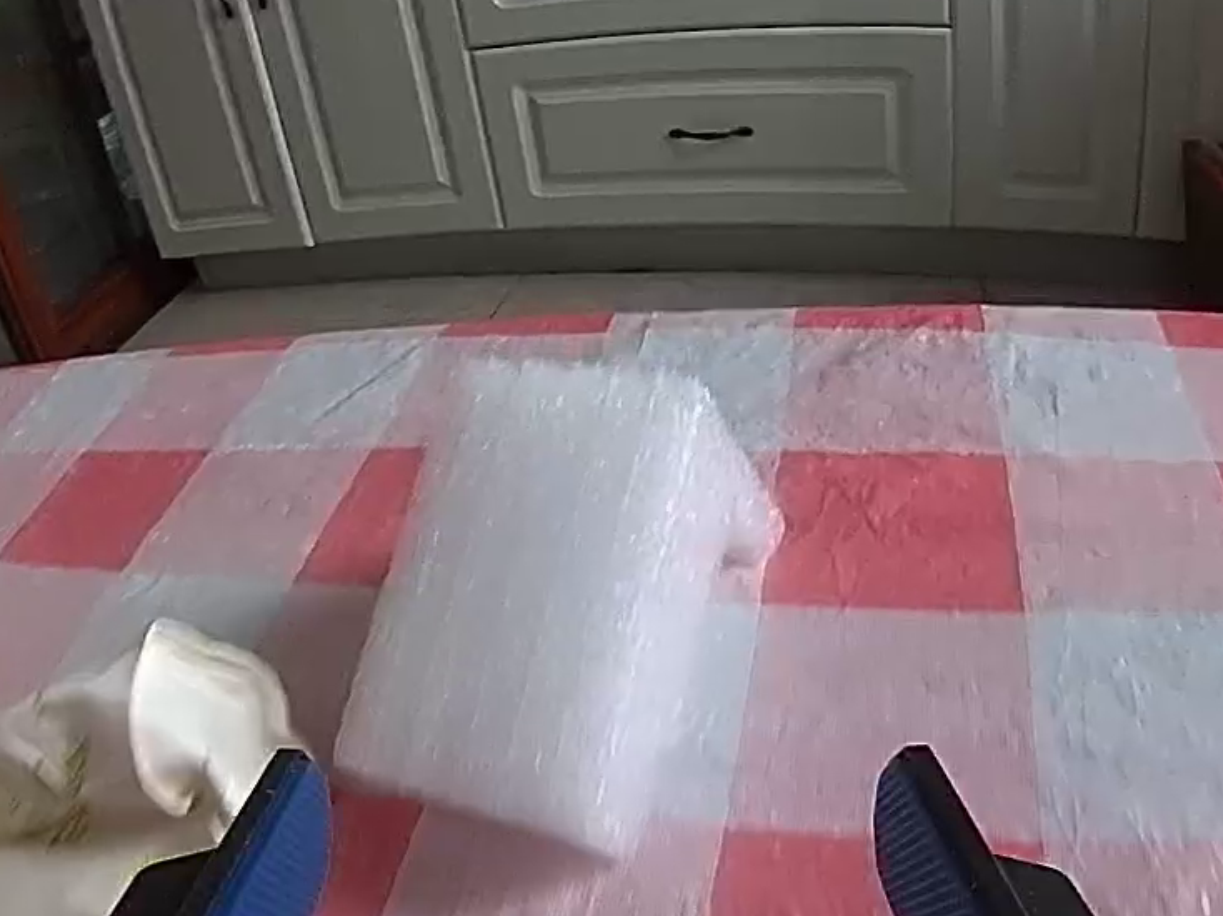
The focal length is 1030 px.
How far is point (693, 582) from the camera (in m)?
0.183
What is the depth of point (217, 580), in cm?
25.4
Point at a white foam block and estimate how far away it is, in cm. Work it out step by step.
Pixel: (582, 508)
Edge pixels: (493, 819), (646, 371)
Apparent size = √((646 − 493)² + (819 − 371)²) = 473 px
True size ≈ 8.2 cm
Depth = focal length × true size ÷ apparent size = 1030 × 8.2 ÷ 473 = 17.9 cm
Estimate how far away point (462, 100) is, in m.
1.556
